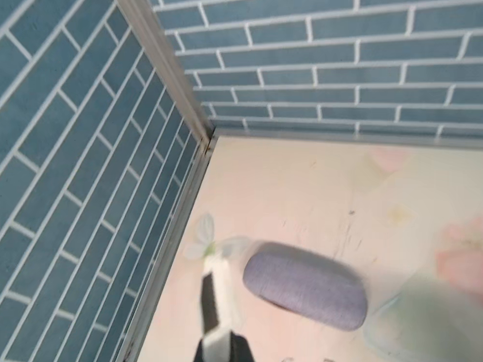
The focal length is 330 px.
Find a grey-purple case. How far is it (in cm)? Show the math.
Position in the image: (305, 288)
Edges: (296, 314), (319, 254)
Size in the image = √((319 - 296)² + (314 - 254)²) = 64 px
Physical size ≈ 9.1 cm
Depth = focal length × physical size / size in the image = 330 × 9.1 / 64 = 46.9 cm
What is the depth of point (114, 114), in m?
0.497
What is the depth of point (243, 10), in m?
0.467
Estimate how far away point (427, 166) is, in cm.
50.1
